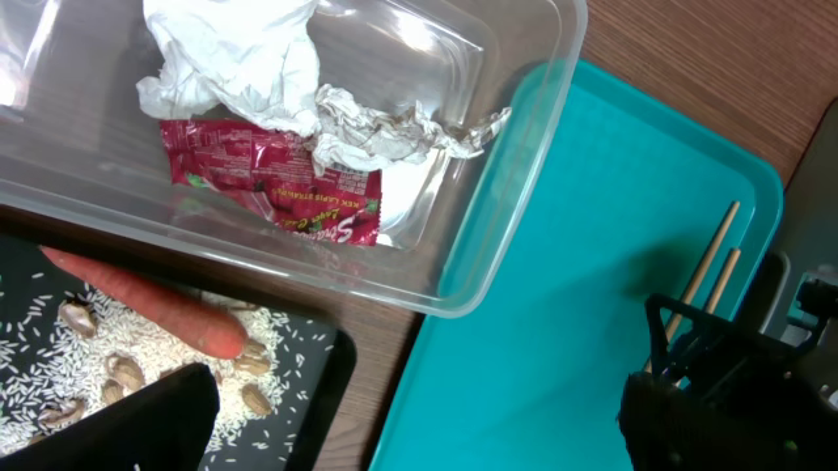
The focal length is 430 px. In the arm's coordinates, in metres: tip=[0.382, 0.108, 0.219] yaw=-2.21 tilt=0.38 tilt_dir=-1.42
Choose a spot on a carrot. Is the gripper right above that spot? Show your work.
Carrot: at (211, 331)
Where the gripper would land: (340, 237)
Gap right in the image ≈ -0.081 m
Gap up in the image ≈ -0.060 m
Image right, in the arm's axes = (cos(yaw), sin(yaw)) = (cos(-2.21), sin(-2.21)) = (-0.597, -0.803)
Image up, in the arm's axes = (-sin(yaw), cos(yaw)) = (0.803, -0.597)
Move = gap right × image right + gap up × image up = -0.081 × (-0.597, -0.803) + (-0.060) × (0.803, -0.597) = (0.000, 0.101) m
Target = tip + move = (0.382, 0.108) + (0.000, 0.101) = (0.382, 0.209) m
Length of the move = √(0.000² + 0.101²) = 0.101 m
Lined up (within 0.02 m)? 0.101 ≥ 0.02, so no
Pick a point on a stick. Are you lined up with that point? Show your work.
Stick: at (699, 274)
Where the gripper would land: (340, 237)
Gap right in the image ≈ 0.339 m
Gap up in the image ≈ -0.056 m
Image right, in the arm's axes = (cos(yaw), sin(yaw)) = (cos(-2.21), sin(-2.21)) = (-0.597, -0.803)
Image up, in the arm's axes = (-sin(yaw), cos(yaw)) = (0.803, -0.597)
Move = gap right × image right + gap up × image up = 0.339 × (-0.597, -0.803) + (-0.056) × (0.803, -0.597) = (-0.247, -0.239) m
Target = tip + move = (0.382, 0.108) + (-0.247, -0.239) = (0.135, -0.131) m
Length of the move = √((-0.247)² + (-0.239)²) = 0.344 m
Lined up (within 0.02 m)? 0.344 ≥ 0.02, so no
